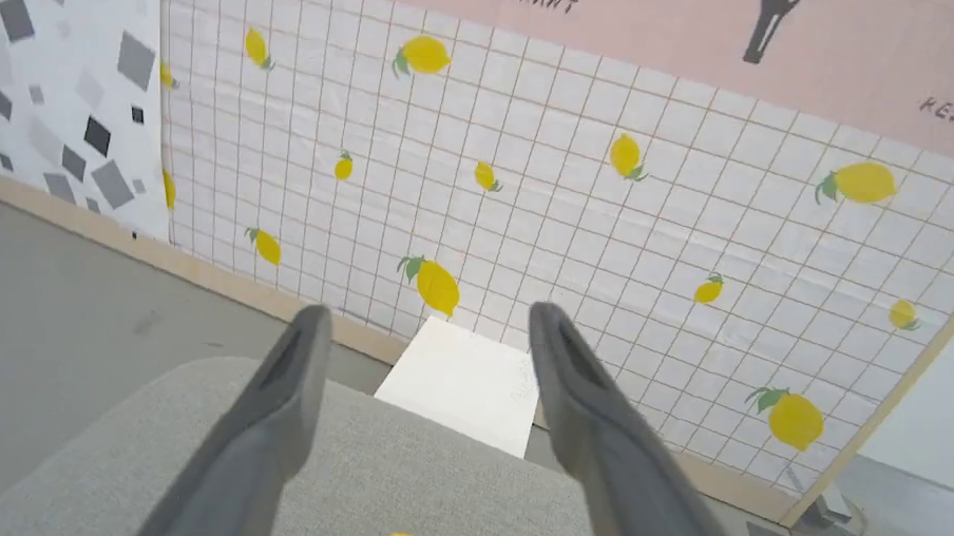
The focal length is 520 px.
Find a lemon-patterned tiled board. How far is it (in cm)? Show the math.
Location: (478, 171)
Edge pixels: (175, 89), (925, 345)
Span in the image = sqrt((925 - 175)**2 + (345 - 89)**2) = 792 px
Actual span ~ 118.5 cm
Distance = focal length * actual span / span in the image = 520 * 118.5 / 792 = 77.8 cm
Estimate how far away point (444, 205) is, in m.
0.81
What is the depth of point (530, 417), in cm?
72.9
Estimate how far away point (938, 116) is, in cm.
56.0
